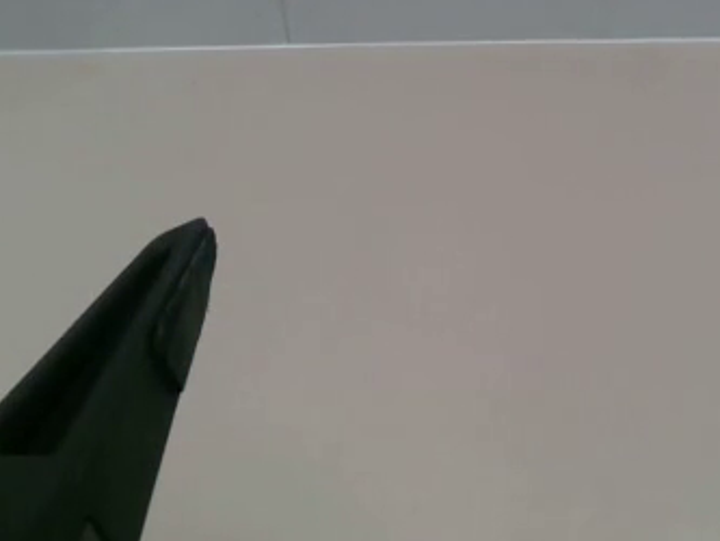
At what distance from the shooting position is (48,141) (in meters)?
0.625

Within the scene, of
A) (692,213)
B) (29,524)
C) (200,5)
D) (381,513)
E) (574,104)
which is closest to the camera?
(29,524)

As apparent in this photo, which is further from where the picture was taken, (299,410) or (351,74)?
(351,74)

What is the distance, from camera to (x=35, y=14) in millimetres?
784

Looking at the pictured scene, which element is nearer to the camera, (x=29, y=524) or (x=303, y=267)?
(x=29, y=524)

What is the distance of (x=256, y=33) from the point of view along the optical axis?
29.62 inches

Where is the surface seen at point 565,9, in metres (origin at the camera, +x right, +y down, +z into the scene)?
(0.207, -0.263, 0.690)

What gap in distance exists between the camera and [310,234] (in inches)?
19.52

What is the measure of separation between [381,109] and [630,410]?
1.126 ft

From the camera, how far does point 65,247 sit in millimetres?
518

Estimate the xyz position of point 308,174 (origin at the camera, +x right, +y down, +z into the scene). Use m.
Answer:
(-0.038, -0.074, 0.548)

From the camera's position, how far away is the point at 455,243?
1.547ft

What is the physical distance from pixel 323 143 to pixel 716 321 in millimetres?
325

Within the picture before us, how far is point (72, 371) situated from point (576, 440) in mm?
313

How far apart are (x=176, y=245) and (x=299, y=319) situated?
33.0cm

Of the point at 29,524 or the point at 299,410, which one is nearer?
the point at 29,524

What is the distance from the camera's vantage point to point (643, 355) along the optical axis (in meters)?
0.387

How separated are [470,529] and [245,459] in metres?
0.121

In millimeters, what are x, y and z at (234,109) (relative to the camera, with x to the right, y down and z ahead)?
(-107, -141, 630)

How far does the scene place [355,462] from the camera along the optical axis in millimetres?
365

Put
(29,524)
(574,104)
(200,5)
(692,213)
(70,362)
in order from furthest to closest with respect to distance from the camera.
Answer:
(200,5)
(574,104)
(692,213)
(70,362)
(29,524)

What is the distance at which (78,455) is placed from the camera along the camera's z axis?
0.076 m

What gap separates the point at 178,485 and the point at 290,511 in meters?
0.060
